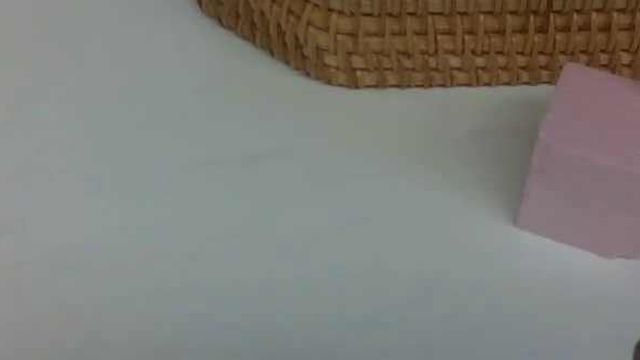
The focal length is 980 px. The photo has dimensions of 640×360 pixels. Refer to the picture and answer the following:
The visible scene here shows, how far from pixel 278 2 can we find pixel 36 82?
2.98 inches

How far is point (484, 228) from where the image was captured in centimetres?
26.7

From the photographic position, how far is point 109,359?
236 mm

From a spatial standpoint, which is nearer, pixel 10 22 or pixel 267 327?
pixel 267 327

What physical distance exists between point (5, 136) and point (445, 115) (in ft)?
0.414

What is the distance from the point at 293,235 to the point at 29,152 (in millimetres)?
78

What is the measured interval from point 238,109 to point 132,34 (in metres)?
0.048

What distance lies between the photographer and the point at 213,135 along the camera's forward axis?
11.31 inches

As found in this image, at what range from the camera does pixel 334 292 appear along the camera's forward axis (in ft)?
0.821

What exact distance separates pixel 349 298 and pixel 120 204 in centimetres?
6.8

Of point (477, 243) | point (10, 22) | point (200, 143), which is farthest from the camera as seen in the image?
point (10, 22)

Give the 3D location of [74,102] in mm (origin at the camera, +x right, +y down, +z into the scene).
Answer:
(-71, -23, 294)

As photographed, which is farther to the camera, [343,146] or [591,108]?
[343,146]

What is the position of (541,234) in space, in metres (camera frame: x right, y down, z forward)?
(0.060, 0.015, 0.264)

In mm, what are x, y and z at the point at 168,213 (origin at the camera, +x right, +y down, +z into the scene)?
(-40, 9, 267)

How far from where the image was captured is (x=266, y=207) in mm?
269

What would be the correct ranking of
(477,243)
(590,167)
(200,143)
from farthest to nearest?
(200,143) > (477,243) > (590,167)

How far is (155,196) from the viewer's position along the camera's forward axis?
271 millimetres

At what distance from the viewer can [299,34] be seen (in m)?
0.291

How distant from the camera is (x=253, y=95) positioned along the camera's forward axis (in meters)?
0.299

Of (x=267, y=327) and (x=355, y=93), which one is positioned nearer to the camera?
(x=267, y=327)

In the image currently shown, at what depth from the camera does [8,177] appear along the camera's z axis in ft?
0.898
